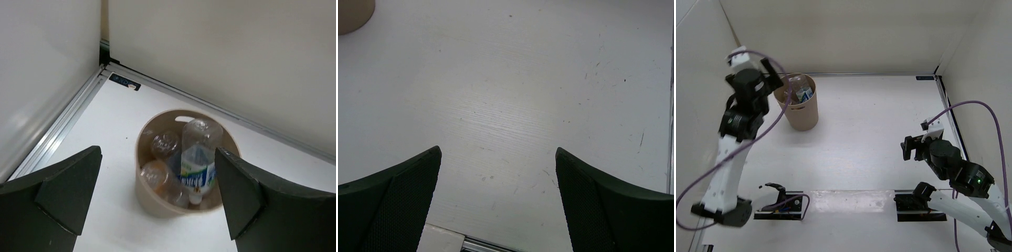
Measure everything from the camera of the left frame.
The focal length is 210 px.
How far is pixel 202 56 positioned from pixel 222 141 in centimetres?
30.4

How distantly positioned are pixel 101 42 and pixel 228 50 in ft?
1.40

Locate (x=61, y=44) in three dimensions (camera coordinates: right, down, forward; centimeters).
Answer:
(-25.5, -20.7, 50.6)

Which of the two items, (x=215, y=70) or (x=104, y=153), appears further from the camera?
(x=215, y=70)

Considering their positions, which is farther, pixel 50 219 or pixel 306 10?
pixel 306 10

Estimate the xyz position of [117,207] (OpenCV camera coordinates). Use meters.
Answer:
(-0.118, 0.202, 0.521)

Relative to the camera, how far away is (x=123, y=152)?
0.59 m

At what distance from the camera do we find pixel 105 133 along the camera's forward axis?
2.015 feet

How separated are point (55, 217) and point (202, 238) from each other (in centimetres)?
51.8

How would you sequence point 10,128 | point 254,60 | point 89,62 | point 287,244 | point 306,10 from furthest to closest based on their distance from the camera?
point 89,62 > point 254,60 > point 10,128 > point 306,10 > point 287,244

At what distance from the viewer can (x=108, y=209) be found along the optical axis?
1.690 ft

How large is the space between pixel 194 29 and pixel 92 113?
38.7 cm

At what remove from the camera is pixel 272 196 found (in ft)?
0.22

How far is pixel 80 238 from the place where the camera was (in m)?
0.47

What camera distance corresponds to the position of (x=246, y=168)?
99 millimetres

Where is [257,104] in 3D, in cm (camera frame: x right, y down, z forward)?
(30.8, -7.8, 67.5)

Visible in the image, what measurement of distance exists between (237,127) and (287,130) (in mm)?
177

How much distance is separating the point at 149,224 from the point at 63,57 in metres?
0.49

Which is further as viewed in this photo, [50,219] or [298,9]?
[298,9]

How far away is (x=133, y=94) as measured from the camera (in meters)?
0.70

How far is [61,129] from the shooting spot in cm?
60.2

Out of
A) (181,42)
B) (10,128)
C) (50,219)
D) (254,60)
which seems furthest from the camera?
(181,42)

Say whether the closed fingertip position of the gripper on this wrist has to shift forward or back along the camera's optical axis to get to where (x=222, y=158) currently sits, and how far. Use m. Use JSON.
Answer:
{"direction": "back", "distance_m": 0.021}

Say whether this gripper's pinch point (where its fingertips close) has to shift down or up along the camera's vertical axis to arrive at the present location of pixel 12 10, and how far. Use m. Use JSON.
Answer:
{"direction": "up", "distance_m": 0.217}

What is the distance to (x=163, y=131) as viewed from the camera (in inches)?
17.28

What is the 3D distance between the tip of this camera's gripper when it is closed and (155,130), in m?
0.27

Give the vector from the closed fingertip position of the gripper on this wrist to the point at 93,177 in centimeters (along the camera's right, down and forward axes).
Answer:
(-4.2, 1.6, -1.2)
